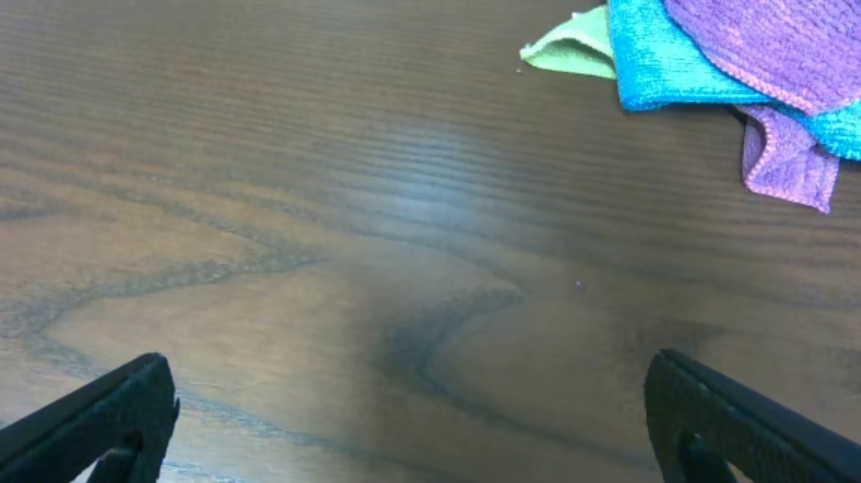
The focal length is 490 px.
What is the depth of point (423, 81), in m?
0.236
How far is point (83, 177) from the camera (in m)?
0.206
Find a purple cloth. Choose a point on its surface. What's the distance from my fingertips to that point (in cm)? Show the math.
Where the fingertips would meet: at (401, 389), depth ~ 9.5 cm
Purple cloth: at (791, 168), depth ~ 21.4 cm
Ahead = object depth - fingertip depth = 21.4 - 9.5 = 11.9 cm
Right of the fingertips ~ 17.3 cm
Down from the fingertips ~ -5.4 cm
Straight-line distance = sqrt(ahead**2 + right**2 + down**2) = sqrt(11.9**2 + 17.3**2 + (-5.4)**2) = 21.7 cm
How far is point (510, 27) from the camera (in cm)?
25.4
